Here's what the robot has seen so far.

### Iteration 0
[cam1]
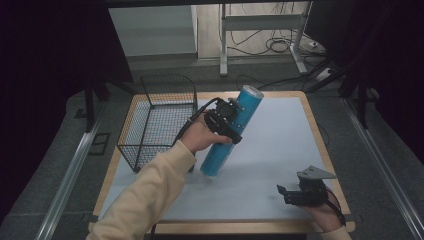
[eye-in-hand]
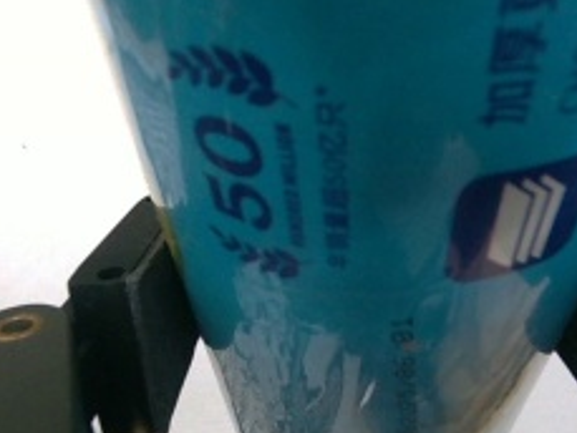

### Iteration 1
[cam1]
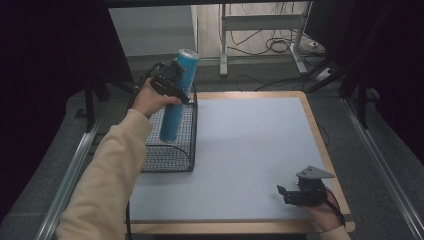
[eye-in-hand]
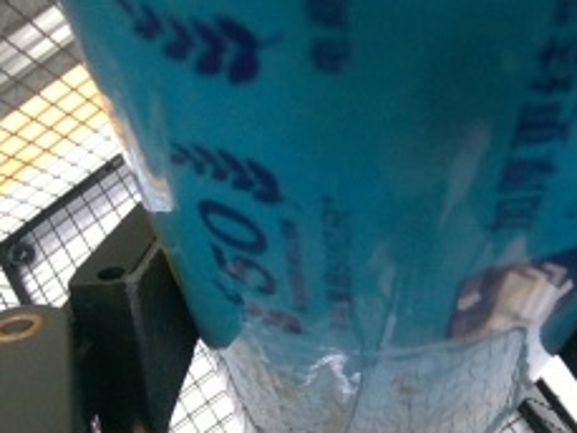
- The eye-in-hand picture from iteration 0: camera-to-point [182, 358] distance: 0.09 meters
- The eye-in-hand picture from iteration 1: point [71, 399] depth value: 0.06 meters
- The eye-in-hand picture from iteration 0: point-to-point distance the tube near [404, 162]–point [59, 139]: 0.28 meters
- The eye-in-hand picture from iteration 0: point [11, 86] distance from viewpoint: 0.30 meters
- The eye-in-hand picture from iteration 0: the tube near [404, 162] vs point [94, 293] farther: point [94, 293]
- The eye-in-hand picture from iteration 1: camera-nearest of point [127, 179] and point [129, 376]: point [129, 376]
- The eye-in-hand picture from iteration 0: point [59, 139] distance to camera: 0.29 meters
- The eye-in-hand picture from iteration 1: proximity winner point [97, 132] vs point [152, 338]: point [152, 338]
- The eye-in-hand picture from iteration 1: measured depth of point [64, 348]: 0.07 meters
